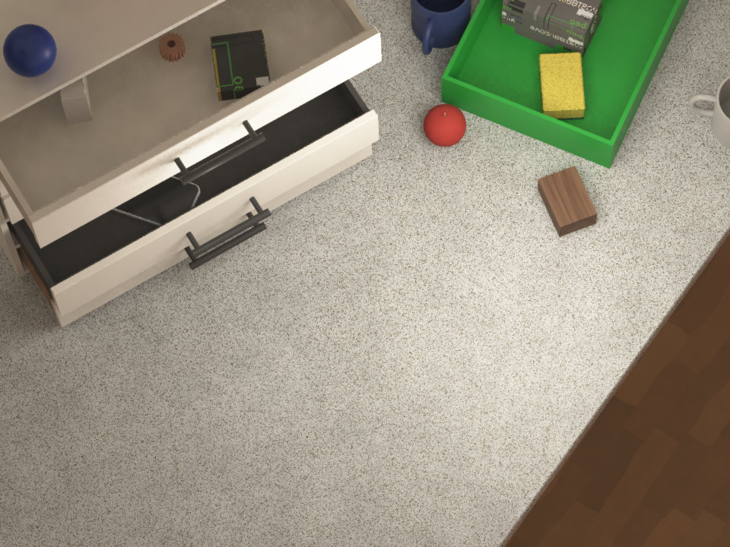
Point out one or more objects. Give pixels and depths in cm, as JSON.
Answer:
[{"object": "block", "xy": [566, 201], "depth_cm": 377.2}, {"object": "box", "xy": [239, 64], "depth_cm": 346.6}]

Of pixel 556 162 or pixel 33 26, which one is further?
pixel 556 162

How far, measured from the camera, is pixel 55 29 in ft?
11.240

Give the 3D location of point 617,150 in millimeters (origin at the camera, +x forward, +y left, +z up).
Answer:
(3821, -355, 174)

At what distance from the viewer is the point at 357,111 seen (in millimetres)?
3730

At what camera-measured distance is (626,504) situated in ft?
15.087

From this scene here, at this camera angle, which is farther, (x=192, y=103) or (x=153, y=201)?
(x=153, y=201)

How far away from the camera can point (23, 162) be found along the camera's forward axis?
11.319 feet

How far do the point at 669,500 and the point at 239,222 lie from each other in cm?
116.6

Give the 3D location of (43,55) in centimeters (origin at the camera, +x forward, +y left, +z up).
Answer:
(335.2, 39.7, 27.0)

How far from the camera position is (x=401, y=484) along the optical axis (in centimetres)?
365.4

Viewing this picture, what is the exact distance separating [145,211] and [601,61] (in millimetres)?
700

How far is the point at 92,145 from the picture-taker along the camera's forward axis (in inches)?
136.08

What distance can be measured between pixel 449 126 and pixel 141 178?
57.7 cm

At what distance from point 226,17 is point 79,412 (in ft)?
1.949

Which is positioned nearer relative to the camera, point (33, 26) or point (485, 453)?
point (33, 26)

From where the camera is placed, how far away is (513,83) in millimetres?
3880

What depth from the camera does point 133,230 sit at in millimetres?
3700
